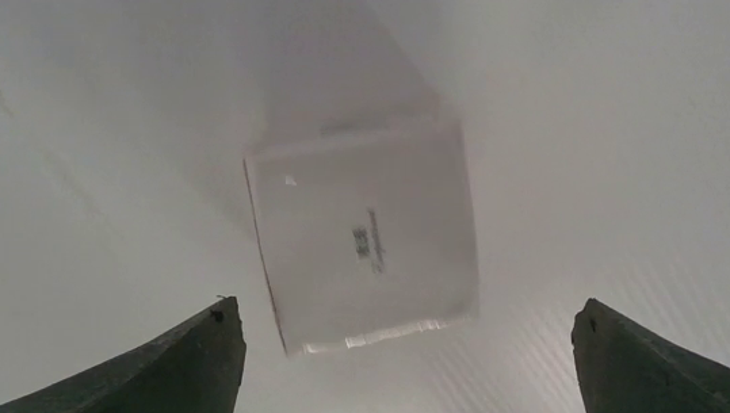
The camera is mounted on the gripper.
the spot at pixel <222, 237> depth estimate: 19.7 centimeters
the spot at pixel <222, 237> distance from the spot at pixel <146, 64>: 5.7 centimeters
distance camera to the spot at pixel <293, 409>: 21.7 centimeters
